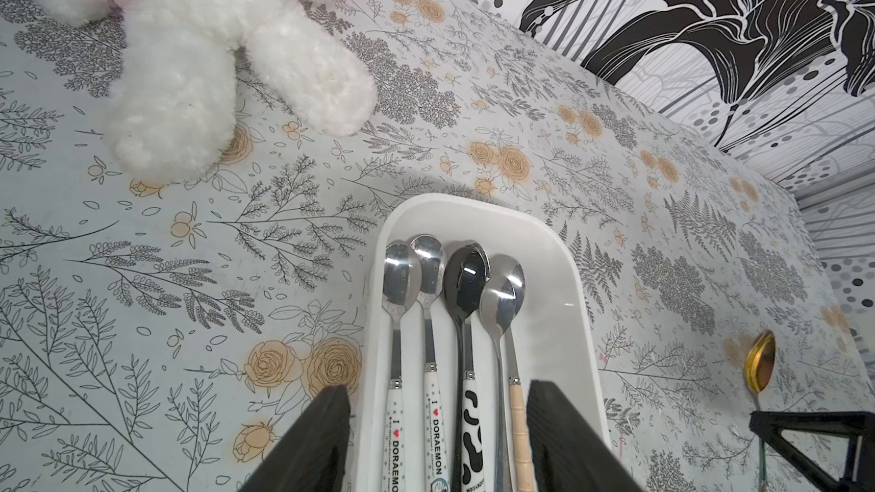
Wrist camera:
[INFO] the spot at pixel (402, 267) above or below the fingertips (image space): above
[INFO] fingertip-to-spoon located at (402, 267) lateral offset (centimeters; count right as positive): -2.3
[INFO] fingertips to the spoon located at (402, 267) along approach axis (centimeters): 14.5
